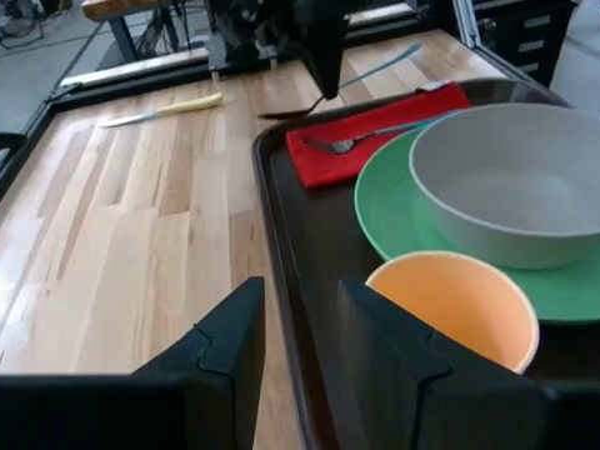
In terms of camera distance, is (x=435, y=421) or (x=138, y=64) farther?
(x=138, y=64)

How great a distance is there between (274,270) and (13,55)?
205.95 inches

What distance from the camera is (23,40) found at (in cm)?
439.0

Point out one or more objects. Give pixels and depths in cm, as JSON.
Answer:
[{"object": "cup", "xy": [455, 306], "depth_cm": 25.8}]

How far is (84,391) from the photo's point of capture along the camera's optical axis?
34 millimetres

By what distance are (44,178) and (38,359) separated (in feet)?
1.08

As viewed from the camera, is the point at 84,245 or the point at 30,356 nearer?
the point at 30,356

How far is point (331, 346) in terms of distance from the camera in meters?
0.31

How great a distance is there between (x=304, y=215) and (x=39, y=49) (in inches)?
197.62

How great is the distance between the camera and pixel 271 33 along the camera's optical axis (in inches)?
16.63

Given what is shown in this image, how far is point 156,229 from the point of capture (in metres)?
0.45

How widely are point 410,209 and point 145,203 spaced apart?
308mm

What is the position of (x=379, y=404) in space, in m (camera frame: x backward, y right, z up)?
(-0.078, 0.015, -0.034)

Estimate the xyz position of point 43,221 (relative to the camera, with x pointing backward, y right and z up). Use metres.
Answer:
(-0.484, -0.323, 0.004)

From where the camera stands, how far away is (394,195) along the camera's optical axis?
40.6 centimetres

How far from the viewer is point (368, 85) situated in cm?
62.8

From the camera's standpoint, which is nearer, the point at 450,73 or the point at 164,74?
the point at 450,73

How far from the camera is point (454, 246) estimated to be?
1.133 feet
